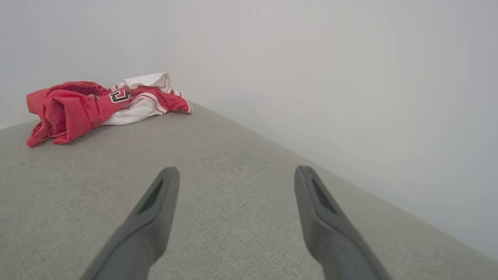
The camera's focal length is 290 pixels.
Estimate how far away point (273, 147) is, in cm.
51.2
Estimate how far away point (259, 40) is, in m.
0.641
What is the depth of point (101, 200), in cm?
34.8
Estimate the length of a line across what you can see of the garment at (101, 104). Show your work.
Real span ≈ 24.3 cm
Opposite edges: (40, 119), (171, 87)
Span in pixels = √((171 - 40)² + (119 - 87)²) = 135 px
